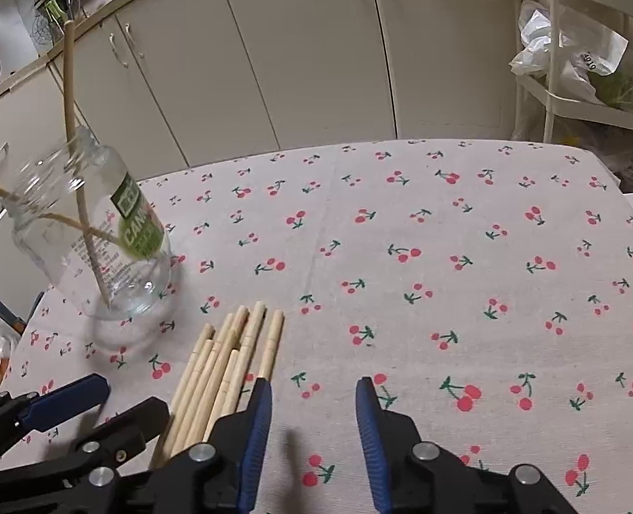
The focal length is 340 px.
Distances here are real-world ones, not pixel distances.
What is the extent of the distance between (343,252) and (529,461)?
14.2 cm

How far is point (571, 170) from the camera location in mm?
195

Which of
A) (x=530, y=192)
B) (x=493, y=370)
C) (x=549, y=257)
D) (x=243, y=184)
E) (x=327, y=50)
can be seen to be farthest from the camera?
(x=327, y=50)

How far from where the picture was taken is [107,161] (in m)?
0.154

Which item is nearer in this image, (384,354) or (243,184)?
(384,354)

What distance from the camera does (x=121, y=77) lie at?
2.925 feet

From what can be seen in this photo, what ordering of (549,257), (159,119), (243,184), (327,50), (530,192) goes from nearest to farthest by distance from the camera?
(549,257), (530,192), (243,184), (327,50), (159,119)

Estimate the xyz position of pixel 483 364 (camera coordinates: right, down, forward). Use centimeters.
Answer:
(7.2, 4.4, 12.7)

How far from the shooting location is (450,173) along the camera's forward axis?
0.711 feet

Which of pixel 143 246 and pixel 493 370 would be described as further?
pixel 143 246

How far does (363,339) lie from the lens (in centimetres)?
15.1

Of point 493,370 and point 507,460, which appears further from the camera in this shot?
point 493,370

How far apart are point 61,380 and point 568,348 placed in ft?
0.980

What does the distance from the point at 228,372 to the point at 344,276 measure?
7.7cm

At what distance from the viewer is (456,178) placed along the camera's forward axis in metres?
0.212

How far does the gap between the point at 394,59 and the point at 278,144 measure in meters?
0.444

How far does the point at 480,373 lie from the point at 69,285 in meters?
0.214

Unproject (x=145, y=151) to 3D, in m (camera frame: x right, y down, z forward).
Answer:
(-0.647, -0.428, 1.145)

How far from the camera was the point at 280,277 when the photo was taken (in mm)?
189

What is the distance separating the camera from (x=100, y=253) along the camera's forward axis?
0.155m

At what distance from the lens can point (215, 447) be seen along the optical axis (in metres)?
0.073

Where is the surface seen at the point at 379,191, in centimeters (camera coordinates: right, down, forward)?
(4.2, -4.4, 22.0)

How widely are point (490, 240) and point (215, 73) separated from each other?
958 mm
